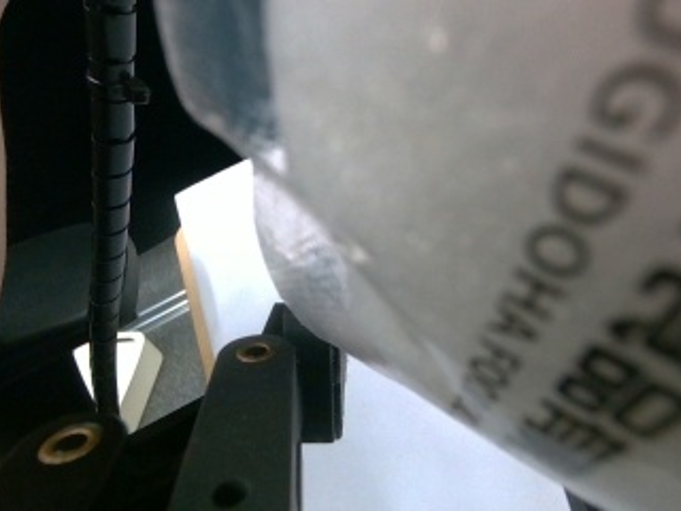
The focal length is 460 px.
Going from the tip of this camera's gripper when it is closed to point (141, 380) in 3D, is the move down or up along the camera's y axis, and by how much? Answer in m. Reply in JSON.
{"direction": "down", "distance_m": 0.281}

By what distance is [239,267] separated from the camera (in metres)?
0.310

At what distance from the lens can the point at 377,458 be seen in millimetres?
202

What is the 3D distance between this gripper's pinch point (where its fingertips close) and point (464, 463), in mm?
116

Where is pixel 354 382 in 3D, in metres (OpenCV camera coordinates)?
(0.007, 0.063, 0.229)

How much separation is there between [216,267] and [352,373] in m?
0.134

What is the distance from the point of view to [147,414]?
43.02 inches

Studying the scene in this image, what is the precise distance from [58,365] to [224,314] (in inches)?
3.50

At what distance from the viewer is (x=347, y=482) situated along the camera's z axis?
20.0 cm

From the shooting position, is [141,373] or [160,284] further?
[160,284]

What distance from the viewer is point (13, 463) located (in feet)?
0.209

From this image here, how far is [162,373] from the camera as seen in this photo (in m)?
1.154

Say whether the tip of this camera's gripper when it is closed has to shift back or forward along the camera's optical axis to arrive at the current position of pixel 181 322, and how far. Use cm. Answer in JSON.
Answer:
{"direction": "forward", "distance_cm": 113.0}

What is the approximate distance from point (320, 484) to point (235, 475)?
0.534ft

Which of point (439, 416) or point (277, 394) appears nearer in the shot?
point (277, 394)

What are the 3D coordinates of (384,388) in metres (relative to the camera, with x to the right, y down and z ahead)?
(0.021, 0.064, 0.222)

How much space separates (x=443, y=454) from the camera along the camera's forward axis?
0.194m

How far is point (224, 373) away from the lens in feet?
0.253

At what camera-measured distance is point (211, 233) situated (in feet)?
1.123

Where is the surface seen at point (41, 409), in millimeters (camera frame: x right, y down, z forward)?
(-163, 85, 262)

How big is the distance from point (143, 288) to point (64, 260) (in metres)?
1.168

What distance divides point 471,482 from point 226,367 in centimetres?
14.7

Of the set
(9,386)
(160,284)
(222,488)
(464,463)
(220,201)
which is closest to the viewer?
(222,488)

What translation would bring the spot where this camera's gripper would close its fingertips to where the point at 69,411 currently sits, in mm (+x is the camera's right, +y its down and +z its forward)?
(-171, 81, 161)

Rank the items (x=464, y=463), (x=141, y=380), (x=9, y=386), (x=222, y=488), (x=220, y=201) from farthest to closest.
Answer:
(x=141, y=380), (x=220, y=201), (x=9, y=386), (x=464, y=463), (x=222, y=488)

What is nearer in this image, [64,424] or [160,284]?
[64,424]

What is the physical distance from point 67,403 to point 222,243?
0.132 m
